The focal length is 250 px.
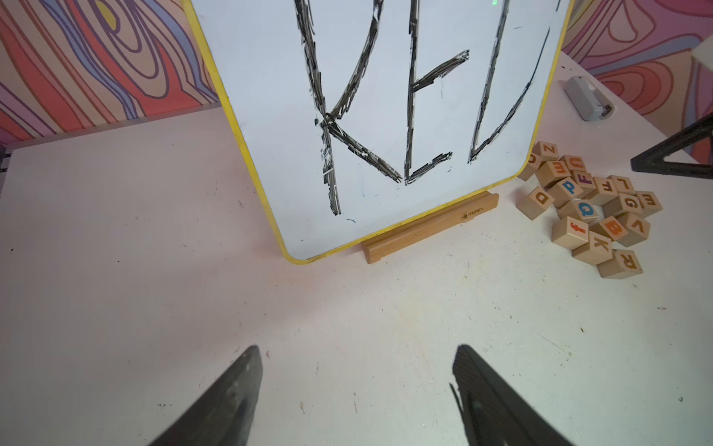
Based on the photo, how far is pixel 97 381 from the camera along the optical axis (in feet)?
0.861

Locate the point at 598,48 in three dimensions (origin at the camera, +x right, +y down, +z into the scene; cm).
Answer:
(58.2, -38.8, 60.1)

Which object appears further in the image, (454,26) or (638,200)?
(638,200)

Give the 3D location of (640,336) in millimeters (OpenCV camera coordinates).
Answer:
(363, 140, 320)

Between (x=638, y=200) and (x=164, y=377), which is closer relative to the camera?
(x=164, y=377)

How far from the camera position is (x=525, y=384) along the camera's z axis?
0.287 meters

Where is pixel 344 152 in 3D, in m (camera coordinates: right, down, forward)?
(-0.013, -0.059, 0.235)

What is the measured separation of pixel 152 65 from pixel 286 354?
47.3cm

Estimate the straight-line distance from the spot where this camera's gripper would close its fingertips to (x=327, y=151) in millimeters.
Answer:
173

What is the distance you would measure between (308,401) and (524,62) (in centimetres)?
41.3

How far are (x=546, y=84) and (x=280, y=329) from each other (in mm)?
421

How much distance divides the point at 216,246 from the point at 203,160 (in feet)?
0.498

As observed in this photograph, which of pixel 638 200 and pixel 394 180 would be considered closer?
pixel 394 180

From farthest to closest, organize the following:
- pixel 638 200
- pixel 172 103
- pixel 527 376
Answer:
pixel 172 103 → pixel 638 200 → pixel 527 376

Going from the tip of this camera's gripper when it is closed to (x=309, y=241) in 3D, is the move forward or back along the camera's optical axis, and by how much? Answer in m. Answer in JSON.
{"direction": "forward", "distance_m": 0.173}

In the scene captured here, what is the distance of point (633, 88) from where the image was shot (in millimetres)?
561

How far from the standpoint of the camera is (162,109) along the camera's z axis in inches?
18.15

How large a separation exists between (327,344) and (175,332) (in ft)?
0.578

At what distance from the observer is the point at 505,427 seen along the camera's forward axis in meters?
0.065

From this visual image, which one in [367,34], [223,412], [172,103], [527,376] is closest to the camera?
[223,412]

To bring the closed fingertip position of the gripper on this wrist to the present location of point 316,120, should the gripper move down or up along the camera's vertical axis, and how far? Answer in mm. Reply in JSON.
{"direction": "up", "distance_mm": 128}

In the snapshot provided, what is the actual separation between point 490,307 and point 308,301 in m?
0.236

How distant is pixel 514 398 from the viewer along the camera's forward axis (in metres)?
0.069

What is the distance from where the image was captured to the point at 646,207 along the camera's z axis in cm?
37.8

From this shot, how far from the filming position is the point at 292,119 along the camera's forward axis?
20.1cm

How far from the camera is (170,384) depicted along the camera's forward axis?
0.266 metres

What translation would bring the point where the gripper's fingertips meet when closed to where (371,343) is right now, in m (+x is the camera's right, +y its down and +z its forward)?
(0.017, 0.087, 0.201)
